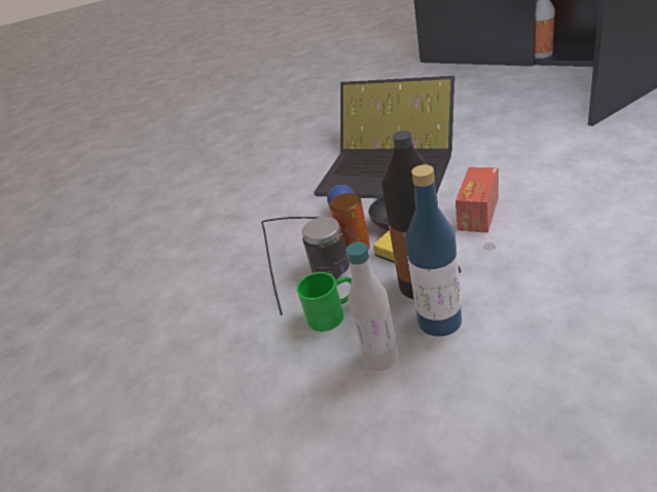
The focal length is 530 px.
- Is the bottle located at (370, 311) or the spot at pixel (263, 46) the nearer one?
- the bottle located at (370, 311)
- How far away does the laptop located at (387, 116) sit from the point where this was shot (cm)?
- 139.3 centimetres
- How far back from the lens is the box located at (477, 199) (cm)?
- 104.3 centimetres
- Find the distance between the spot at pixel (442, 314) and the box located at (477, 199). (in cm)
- 29.8 centimetres
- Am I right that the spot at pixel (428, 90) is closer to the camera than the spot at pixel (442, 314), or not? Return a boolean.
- false
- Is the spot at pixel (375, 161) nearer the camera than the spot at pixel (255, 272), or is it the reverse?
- the spot at pixel (255, 272)
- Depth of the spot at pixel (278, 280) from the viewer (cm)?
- 109.4 centimetres
